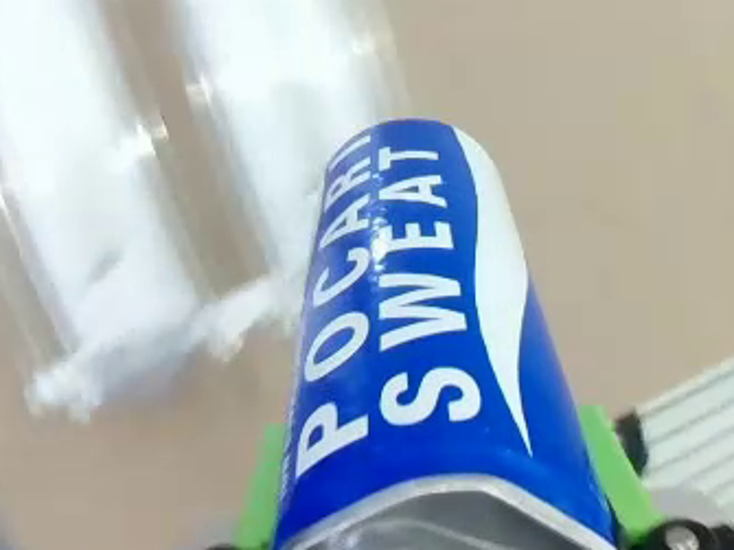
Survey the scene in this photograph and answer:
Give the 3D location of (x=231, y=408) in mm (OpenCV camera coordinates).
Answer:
(-77, 76, 442)

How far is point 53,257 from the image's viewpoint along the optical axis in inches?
15.46

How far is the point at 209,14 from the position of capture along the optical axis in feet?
1.238

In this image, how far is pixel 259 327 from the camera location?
431mm

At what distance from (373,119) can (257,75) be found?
0.215ft

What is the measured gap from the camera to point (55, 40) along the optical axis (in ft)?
1.204

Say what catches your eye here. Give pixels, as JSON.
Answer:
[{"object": "blue can", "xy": [432, 360]}]

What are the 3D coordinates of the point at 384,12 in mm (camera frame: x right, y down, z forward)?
(8, -137, 399)

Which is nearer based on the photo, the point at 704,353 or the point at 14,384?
the point at 14,384

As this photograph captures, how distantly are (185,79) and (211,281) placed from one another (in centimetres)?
10.6

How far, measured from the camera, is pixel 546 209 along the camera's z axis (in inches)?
17.58

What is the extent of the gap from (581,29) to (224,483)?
33.2cm

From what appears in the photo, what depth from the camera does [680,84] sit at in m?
0.442

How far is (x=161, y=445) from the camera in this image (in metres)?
0.440

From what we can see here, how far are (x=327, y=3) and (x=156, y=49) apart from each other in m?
0.090

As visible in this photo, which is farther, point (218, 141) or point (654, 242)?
point (654, 242)

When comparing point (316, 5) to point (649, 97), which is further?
point (649, 97)

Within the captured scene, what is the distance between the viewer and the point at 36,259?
39.3 centimetres
